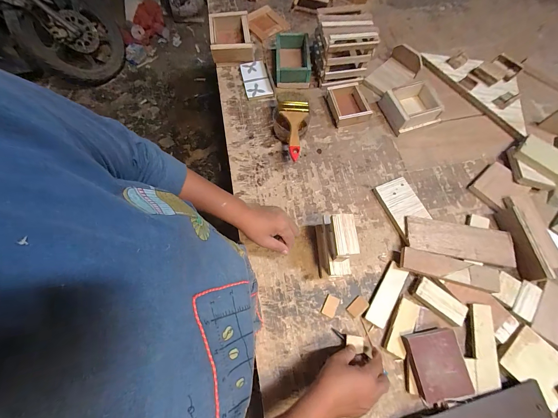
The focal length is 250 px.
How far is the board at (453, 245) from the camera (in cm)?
50.5
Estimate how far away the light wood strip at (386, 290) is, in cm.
48.6
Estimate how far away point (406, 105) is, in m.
0.601
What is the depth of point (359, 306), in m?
0.481
